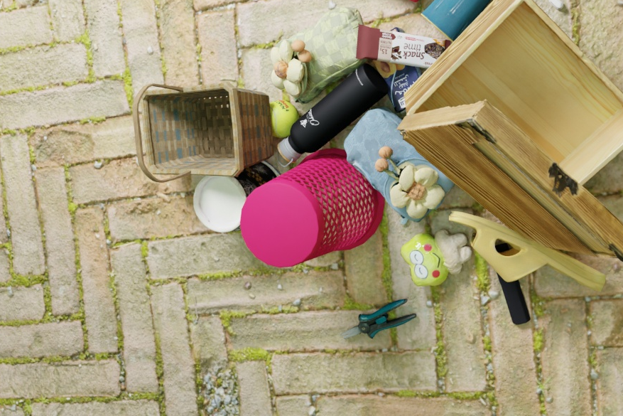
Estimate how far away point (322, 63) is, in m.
1.01
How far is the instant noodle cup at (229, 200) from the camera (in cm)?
114.9
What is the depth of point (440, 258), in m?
1.07
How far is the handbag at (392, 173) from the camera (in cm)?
104.9
